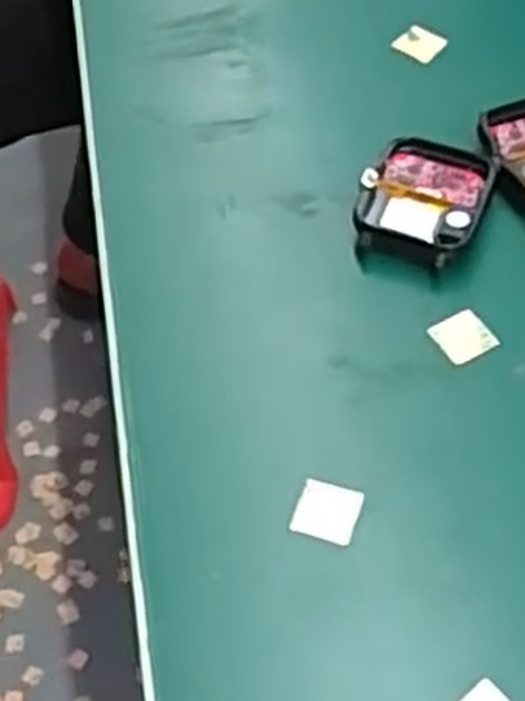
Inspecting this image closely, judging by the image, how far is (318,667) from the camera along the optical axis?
25.5 cm

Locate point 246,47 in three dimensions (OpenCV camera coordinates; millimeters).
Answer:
(-6, -111, 398)

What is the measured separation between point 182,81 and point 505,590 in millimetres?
213

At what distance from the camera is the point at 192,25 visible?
0.405m

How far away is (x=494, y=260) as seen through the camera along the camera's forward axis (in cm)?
32.6

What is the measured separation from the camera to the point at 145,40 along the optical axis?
39.7 centimetres

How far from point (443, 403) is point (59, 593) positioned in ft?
2.676

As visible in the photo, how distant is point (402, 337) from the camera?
0.313 m

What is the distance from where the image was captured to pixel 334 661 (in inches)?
10.08

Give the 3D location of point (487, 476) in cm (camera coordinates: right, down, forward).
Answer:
(6.0, 3.4, 28.5)

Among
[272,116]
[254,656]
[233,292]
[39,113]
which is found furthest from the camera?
[39,113]

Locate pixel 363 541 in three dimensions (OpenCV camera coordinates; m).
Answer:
(0.026, 0.048, 0.274)

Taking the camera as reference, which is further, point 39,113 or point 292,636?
point 39,113

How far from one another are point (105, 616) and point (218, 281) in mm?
764

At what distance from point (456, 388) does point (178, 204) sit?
0.107 meters

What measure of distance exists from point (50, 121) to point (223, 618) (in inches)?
23.18

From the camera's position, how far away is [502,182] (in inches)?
13.24

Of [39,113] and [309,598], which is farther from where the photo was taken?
[39,113]

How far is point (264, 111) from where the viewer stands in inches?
14.65

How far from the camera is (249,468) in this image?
287 mm

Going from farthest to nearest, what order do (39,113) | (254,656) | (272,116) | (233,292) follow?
(39,113) > (272,116) > (233,292) > (254,656)

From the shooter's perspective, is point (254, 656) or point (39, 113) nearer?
point (254, 656)

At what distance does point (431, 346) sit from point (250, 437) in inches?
2.35
